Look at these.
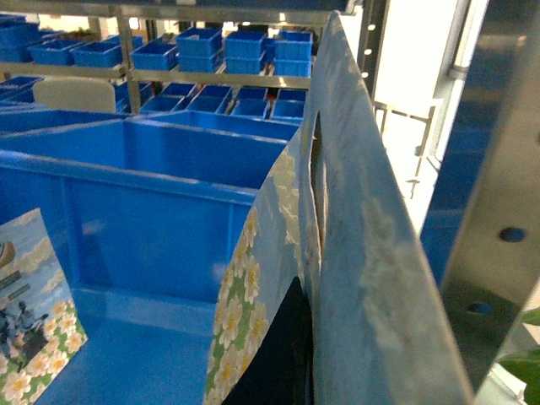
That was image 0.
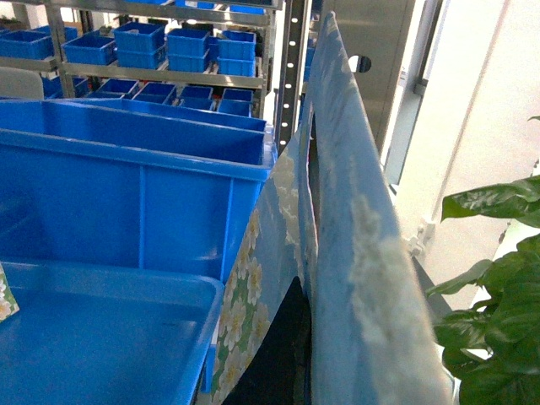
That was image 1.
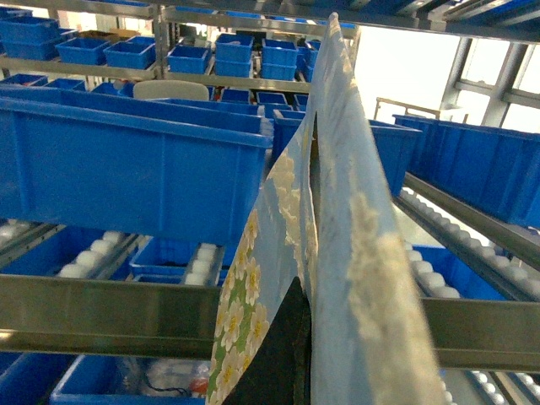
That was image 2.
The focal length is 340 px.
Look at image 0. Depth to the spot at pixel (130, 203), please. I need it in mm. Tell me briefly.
Somewhere near 354 mm.
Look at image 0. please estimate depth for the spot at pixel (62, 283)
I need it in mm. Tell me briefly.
Somewhere near 325 mm.
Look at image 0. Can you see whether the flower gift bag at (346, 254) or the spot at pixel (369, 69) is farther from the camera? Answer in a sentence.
The spot at pixel (369, 69) is further.
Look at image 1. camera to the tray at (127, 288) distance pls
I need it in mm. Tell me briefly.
Approximately 385 mm.
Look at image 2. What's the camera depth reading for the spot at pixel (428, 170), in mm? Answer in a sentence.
It's 974 mm away.
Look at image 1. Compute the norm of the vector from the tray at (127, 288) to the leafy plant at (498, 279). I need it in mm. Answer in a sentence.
They're about 824 mm apart.
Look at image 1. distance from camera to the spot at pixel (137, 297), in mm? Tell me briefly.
Roughly 384 mm from the viewpoint.
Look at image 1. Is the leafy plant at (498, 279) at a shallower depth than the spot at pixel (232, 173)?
no
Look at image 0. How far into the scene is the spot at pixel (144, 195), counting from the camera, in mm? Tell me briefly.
Roughly 347 mm.
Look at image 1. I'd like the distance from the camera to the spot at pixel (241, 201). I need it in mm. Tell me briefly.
About 372 mm.
